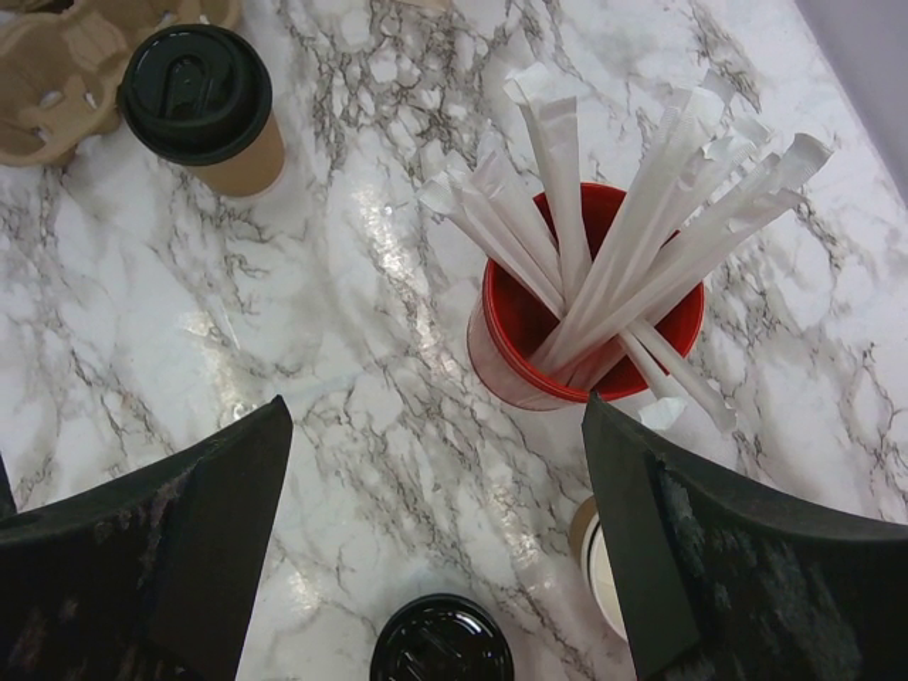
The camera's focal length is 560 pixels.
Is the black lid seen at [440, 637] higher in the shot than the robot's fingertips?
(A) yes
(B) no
(B)
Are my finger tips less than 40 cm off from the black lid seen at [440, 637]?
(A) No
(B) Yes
(B)
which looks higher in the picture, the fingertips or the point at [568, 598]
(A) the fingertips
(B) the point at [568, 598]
(A)
